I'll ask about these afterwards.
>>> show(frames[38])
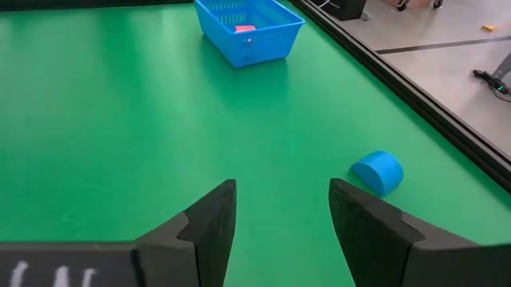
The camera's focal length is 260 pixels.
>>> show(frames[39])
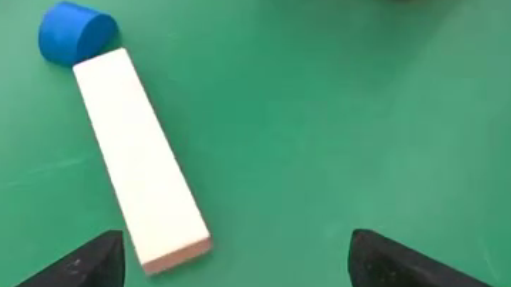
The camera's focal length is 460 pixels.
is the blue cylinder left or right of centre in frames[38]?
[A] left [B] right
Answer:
[B] right
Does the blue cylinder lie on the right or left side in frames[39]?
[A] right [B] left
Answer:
[B] left
